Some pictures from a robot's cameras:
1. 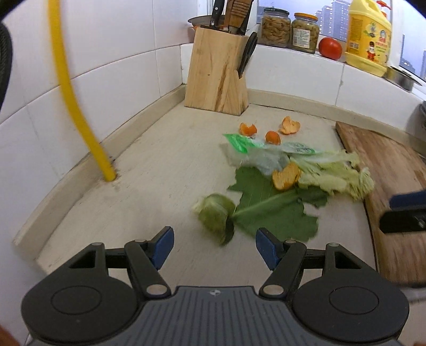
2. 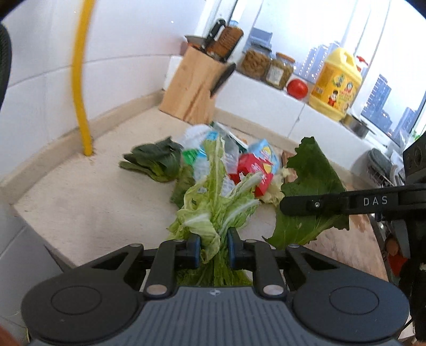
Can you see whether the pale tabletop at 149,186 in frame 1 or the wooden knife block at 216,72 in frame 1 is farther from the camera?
The wooden knife block.
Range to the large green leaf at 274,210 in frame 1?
24.3 centimeters.
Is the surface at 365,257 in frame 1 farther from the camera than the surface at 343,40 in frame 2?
No.
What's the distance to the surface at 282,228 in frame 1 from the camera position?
22.5 centimeters.
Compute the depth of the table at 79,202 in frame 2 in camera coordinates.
24.6 centimeters.
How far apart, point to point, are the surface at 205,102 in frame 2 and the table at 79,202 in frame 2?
40.3 centimeters.
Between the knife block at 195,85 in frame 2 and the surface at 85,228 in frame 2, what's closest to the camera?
The surface at 85,228 in frame 2.
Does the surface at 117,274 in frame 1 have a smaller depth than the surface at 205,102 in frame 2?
Yes.
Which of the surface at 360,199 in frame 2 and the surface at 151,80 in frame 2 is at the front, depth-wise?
The surface at 360,199 in frame 2.
